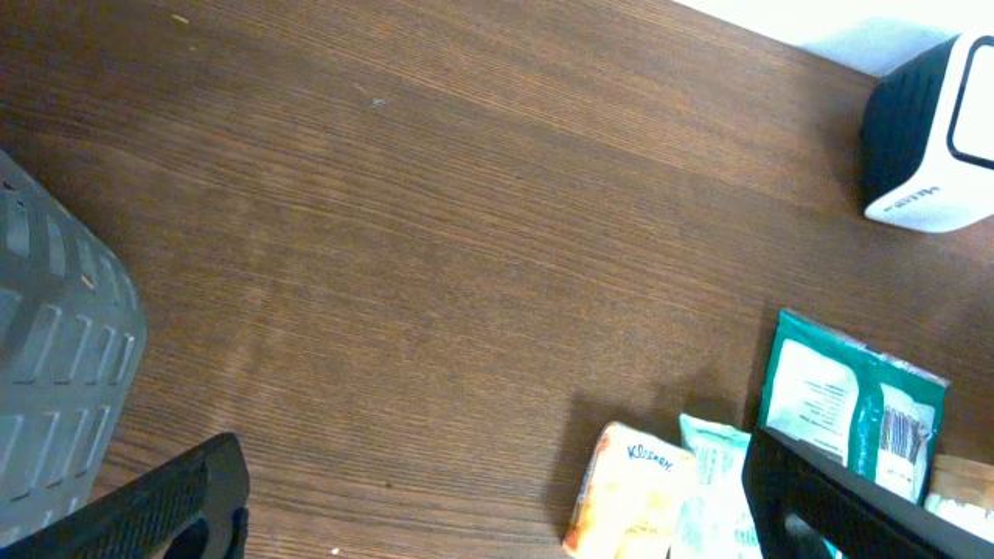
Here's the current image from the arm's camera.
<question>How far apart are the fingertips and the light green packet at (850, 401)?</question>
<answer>roughly 348 mm</answer>
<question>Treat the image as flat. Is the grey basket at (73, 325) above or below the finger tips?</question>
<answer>above</answer>
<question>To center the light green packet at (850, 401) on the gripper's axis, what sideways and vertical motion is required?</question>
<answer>241 mm to the right, 152 mm down</answer>
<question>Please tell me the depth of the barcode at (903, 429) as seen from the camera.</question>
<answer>roughly 342 mm</answer>
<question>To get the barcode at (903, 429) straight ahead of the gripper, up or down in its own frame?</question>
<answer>down</answer>
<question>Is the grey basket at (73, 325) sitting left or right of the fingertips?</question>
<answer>left</answer>
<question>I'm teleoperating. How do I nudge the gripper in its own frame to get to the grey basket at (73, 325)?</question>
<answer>157 mm to the left, 24 mm down, 87 mm forward</answer>
